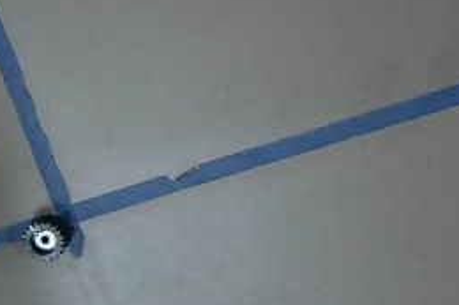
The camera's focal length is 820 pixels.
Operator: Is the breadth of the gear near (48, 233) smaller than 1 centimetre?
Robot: No
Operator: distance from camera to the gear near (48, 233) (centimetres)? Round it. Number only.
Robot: 41
